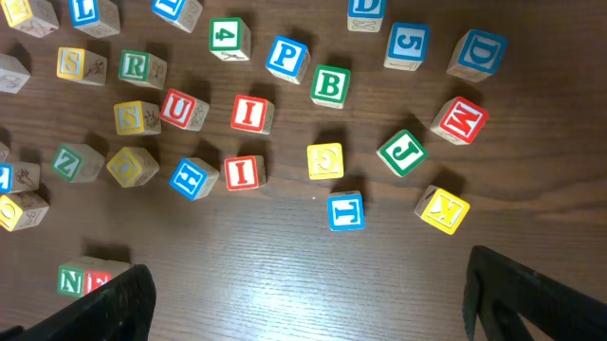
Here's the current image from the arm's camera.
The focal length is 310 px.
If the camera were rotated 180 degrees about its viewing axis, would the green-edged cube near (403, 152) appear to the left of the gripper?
yes
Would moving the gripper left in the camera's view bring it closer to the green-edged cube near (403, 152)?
no
